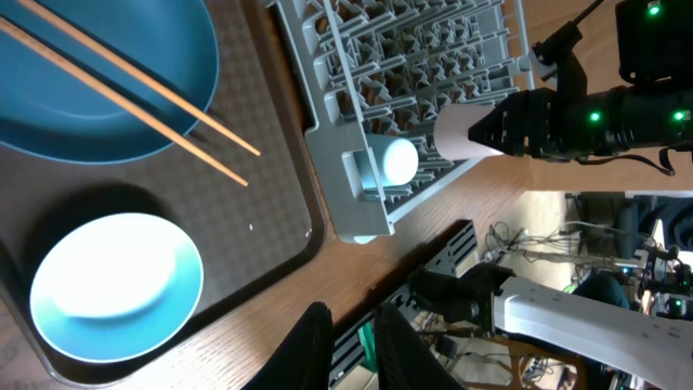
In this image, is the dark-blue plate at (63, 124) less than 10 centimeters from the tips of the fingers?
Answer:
No
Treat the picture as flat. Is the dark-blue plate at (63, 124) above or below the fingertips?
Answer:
Above
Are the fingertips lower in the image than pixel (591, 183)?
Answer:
Yes
